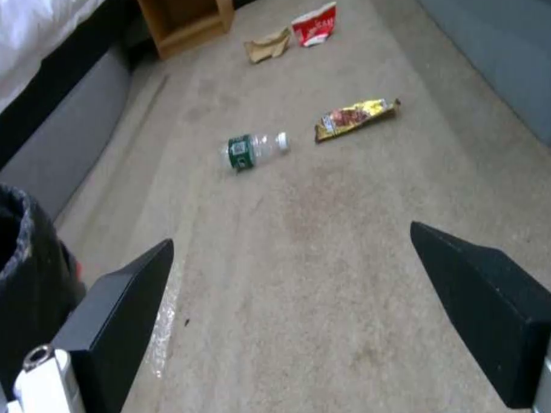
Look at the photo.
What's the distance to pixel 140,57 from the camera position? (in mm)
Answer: 1832
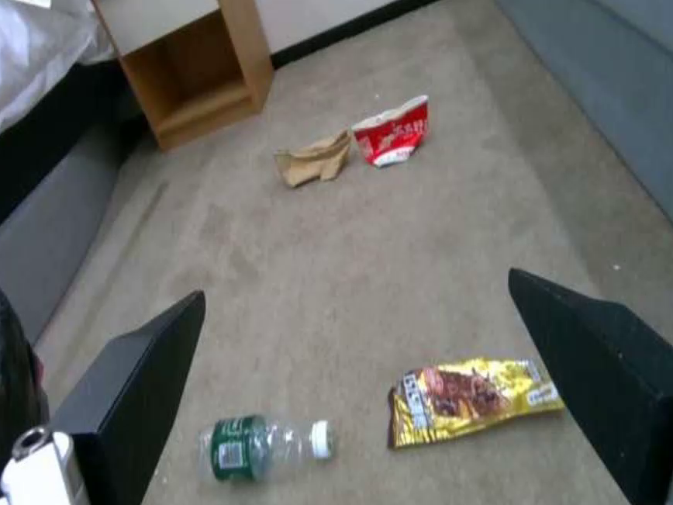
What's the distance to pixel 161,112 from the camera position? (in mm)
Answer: 1389
